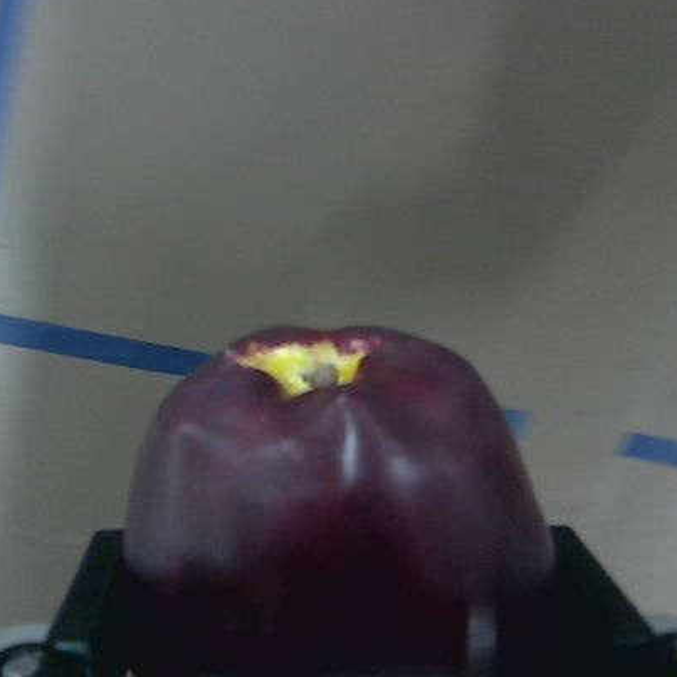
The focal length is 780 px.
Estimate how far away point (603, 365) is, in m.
0.27
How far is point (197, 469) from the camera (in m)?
0.15
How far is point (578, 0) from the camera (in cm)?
23.9
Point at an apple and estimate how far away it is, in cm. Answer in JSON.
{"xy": [333, 516], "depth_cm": 14.3}
